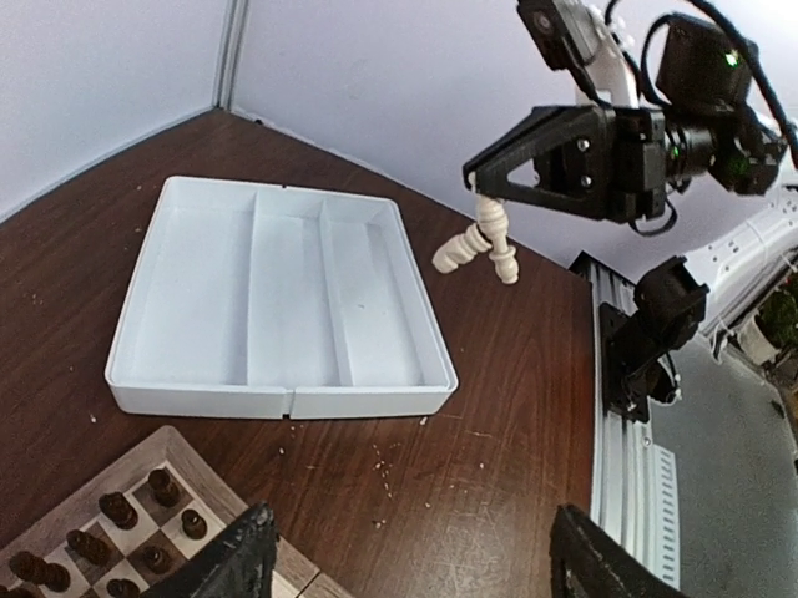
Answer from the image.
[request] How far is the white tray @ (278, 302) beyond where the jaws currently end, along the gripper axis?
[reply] 29.1 centimeters
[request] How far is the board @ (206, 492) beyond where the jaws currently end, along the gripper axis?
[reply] 9.8 centimeters
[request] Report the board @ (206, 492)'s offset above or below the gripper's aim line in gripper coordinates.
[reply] down by 11.4 centimeters
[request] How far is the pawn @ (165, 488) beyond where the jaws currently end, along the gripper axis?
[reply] 7.5 centimeters
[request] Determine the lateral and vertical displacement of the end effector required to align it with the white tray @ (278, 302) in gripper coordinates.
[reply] left by 12.9 centimeters, then down by 6.4 centimeters
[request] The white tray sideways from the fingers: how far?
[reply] left by 12.9 centimeters
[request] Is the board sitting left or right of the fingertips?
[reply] left
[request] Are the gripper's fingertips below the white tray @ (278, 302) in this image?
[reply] yes
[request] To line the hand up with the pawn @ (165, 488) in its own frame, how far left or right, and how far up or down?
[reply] left by 14.4 centimeters, then down by 8.9 centimeters
